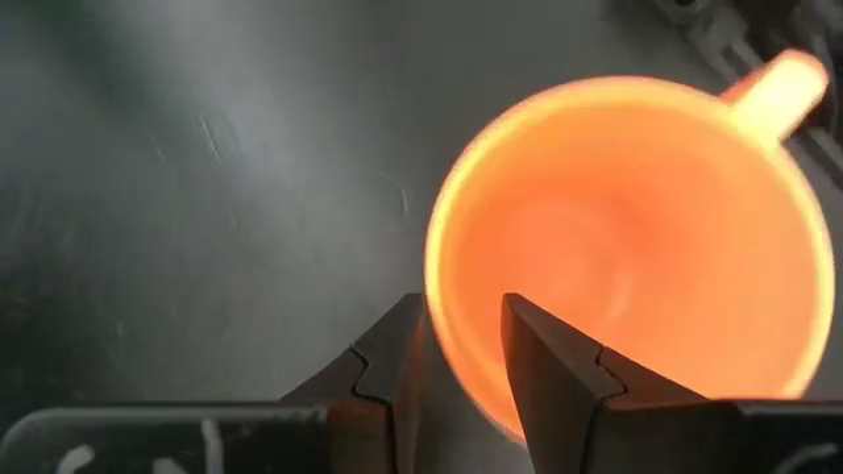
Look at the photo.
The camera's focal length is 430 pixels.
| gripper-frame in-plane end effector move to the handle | 0.078 meters to the right, then 0.053 meters up |
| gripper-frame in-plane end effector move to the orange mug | 0.064 meters to the right, then 0.012 meters up |
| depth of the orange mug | 0.157 meters |
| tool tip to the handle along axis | 0.017 meters |
